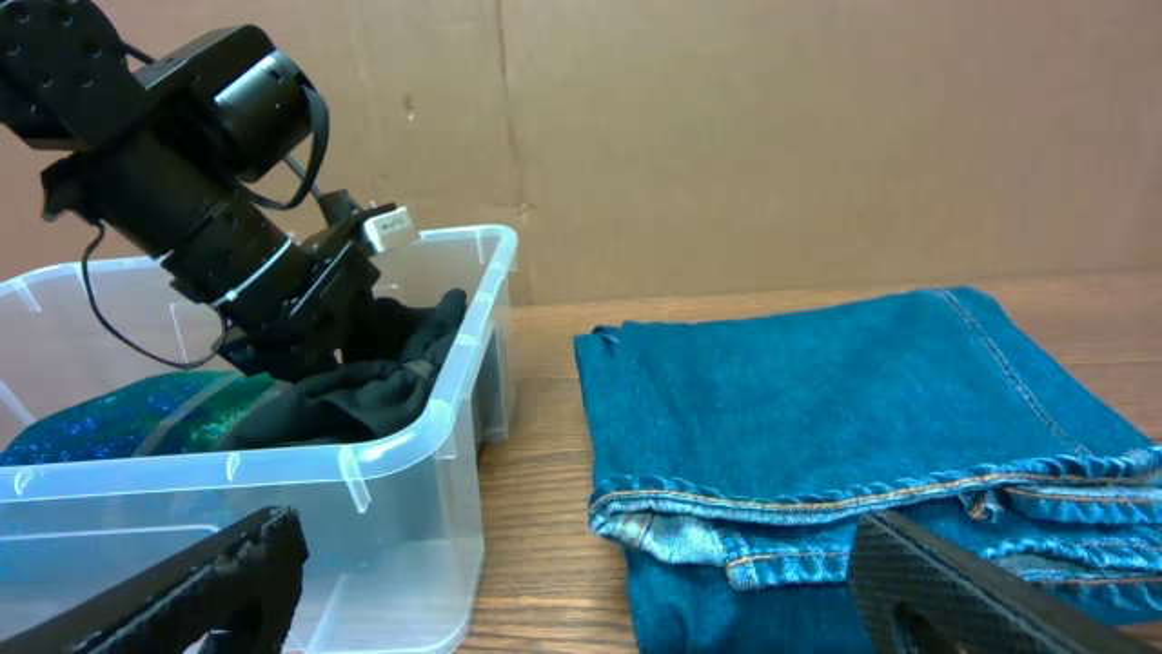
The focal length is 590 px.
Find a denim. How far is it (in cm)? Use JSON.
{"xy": [785, 424], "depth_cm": 33.6}
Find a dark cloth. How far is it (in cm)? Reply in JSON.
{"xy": [356, 402], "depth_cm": 31.5}
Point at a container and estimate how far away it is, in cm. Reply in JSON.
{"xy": [98, 516], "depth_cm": 21.8}
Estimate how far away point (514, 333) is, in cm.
59.5
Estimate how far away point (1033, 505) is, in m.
0.256
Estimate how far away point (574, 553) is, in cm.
33.2
